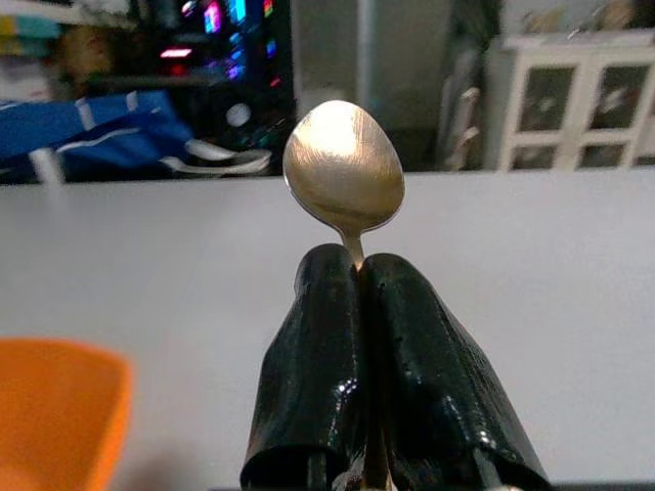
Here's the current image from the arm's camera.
additional distance pixel x=287, y=20 beyond pixel x=383, y=327:
100.2 cm
additional distance pixel x=180, y=472 beyond the metal spoon located at x=345, y=181:
8.9 cm
additional distance pixel x=387, y=167 beyond pixel x=437, y=335:
6.3 cm
pixel x=422, y=345 distance to camera:
6.2 cm
dist pixel x=387, y=167 to the metal spoon located at x=345, y=181:
1.4 cm
